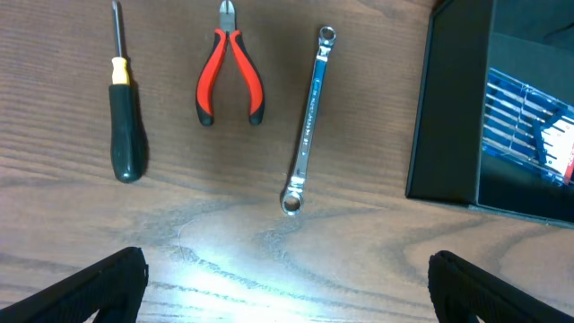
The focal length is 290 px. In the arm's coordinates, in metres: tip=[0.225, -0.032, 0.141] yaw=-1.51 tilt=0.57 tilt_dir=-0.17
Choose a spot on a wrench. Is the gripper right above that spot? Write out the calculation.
Wrench: pixel (291, 196)
Going straight down, the gripper lands at: (261, 220)
Error right in the image ≈ 0.025 m
Error up in the image ≈ 0.020 m
Image right, in the arm's axes = (cos(yaw), sin(yaw)) = (cos(-1.51), sin(-1.51)) = (0.061, -0.998)
Image up, in the arm's axes = (-sin(yaw), cos(yaw)) = (0.998, 0.061)
Move = error right * image right + error up * image up = 0.025 * (0.061, -0.998) + 0.020 * (0.998, 0.061) = (0.021, -0.024) m
New position = tip + move = (0.225, -0.032) + (0.021, -0.024) = (0.246, -0.056) m
Distance to move = sqrt(0.021^2 + (-0.024)^2) = 0.032 m
Lined up (within 0.02 m)? 0.032 >= 0.02, so no
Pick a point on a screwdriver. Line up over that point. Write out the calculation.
Screwdriver: pixel (128, 137)
Going straight down, the gripper lands at: (261, 220)
Error right in the image ≈ -0.102 m
Error up in the image ≈ 0.063 m
Image right, in the arm's axes = (cos(yaw), sin(yaw)) = (cos(-1.51), sin(-1.51)) = (0.061, -0.998)
Image up, in the arm's axes = (-sin(yaw), cos(yaw)) = (0.998, 0.061)
Move = error right * image right + error up * image up = -0.102 * (0.061, -0.998) + 0.063 * (0.998, 0.061) = (0.057, 0.106) m
New position = tip + move = (0.225, -0.032) + (0.057, 0.106) = (0.282, 0.074) m
Distance to move = sqrt(0.057^2 + 0.106^2) = 0.120 m
Lined up before the move (within 0.02 m)? 0.120 >= 0.02, so no
